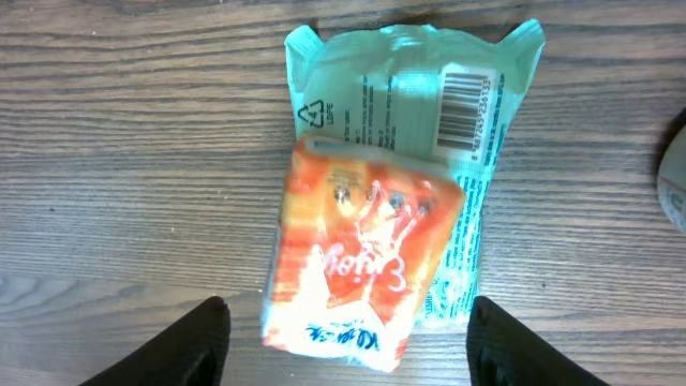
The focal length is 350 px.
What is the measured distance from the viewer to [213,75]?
13.8cm

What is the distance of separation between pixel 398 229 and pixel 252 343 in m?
0.177

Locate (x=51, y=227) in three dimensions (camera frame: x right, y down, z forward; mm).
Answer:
(-176, 20, 207)

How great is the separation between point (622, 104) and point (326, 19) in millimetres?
105

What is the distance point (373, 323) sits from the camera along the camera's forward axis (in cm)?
11.3

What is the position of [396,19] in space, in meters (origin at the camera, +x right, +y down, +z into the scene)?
(0.017, -0.059, 0.117)

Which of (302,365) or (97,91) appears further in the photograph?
(302,365)

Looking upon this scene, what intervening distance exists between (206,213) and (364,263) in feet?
0.349

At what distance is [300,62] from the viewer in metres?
0.119

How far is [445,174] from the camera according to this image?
0.333ft

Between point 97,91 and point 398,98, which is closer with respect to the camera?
point 398,98

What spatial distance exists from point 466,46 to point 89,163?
18.3cm

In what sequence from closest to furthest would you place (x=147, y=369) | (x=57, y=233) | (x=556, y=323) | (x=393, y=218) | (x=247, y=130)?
(x=147, y=369), (x=393, y=218), (x=247, y=130), (x=556, y=323), (x=57, y=233)

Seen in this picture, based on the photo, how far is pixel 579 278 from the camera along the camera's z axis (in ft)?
0.515

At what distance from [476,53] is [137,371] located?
0.116 meters

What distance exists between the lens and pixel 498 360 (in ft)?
0.236

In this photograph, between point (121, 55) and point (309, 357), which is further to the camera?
point (309, 357)

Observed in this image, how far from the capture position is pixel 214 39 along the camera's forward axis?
131 mm

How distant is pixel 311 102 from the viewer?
11.6cm

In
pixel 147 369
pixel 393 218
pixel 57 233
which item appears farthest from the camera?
pixel 57 233

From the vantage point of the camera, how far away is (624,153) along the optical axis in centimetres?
12.5

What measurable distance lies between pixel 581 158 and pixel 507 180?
0.087ft

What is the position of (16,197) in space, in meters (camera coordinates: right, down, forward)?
(-0.189, 0.002, 0.198)
